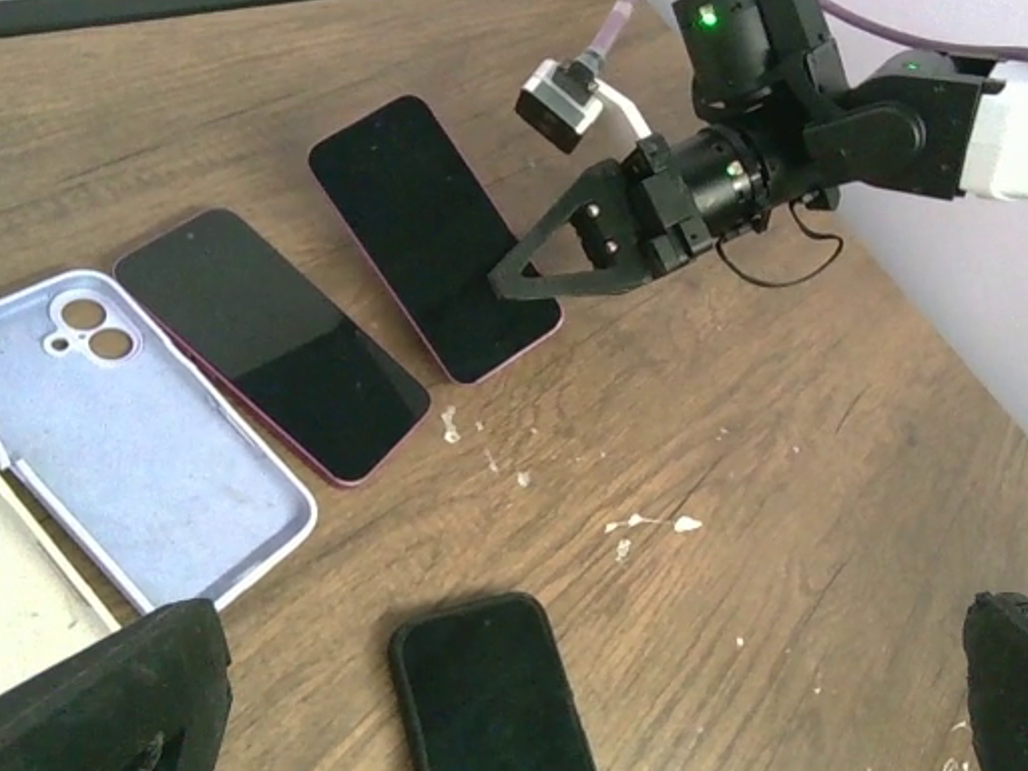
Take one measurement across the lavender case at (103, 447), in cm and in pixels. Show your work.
Physical size: about 7.8 cm
Edge pixels: (43, 503), (194, 365)
Size in pixels = sqrt((194 - 43)^2 + (503 - 365)^2) = 205 px
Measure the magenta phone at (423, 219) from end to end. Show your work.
Physical size: about 14.7 cm
Edge pixels: (357, 120), (514, 356)
Size in pixels = sqrt((514 - 357)^2 + (356 - 120)^2) = 283 px
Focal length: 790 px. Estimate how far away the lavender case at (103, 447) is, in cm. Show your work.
Distance from the camera = focal length * physical size / size in pixels = 790 * 7.8 / 205 = 30.1 cm
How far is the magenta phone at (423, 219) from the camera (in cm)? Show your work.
Distance from the camera = focal length * physical size / size in pixels = 790 * 14.7 / 283 = 41.0 cm
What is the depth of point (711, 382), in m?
0.532
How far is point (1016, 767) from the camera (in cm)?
8.3
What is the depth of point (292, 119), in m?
0.454
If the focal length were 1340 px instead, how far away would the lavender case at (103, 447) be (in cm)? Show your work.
Distance from the camera = focal length * physical size / size in pixels = 1340 * 7.8 / 205 = 51.0 cm
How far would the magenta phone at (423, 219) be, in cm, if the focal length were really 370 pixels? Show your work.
Distance from the camera = focal length * physical size / size in pixels = 370 * 14.7 / 283 = 19.2 cm
